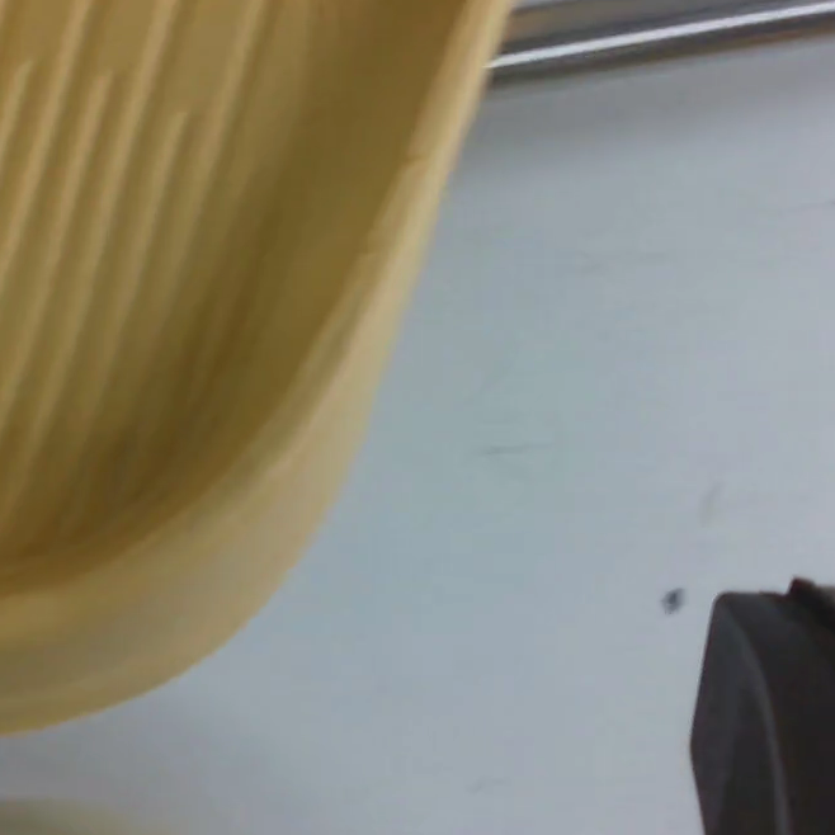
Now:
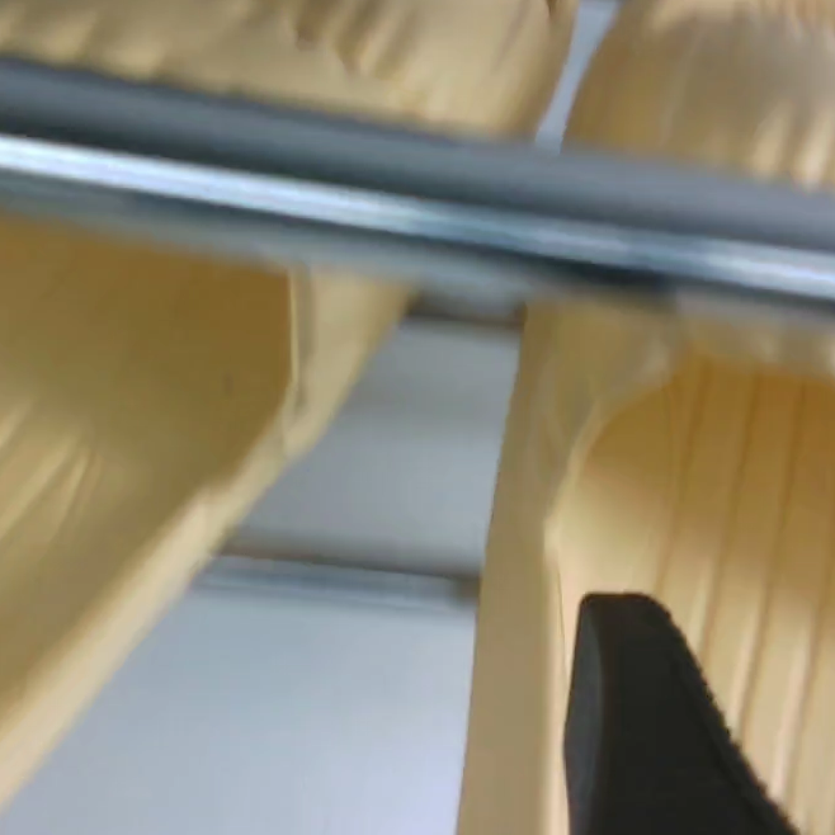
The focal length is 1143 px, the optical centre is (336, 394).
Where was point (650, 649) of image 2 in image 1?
on the gripper
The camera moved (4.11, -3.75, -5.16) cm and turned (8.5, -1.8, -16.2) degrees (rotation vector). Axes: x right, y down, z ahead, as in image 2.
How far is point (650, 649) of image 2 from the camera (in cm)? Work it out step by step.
Same point in image 1: it moves with the camera, so can't triangulate
Depth by eye ≈ 10.1 cm
